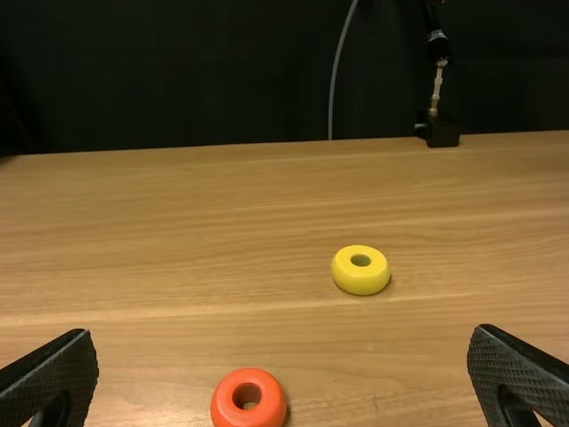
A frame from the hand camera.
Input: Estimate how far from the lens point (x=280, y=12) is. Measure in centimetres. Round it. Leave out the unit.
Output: 61
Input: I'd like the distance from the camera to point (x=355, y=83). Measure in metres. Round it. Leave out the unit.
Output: 0.67
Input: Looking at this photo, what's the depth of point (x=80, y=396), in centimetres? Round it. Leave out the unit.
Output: 7
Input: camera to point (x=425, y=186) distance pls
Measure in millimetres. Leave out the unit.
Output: 477
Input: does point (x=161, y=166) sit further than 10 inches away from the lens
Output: Yes
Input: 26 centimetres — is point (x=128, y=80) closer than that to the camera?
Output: No
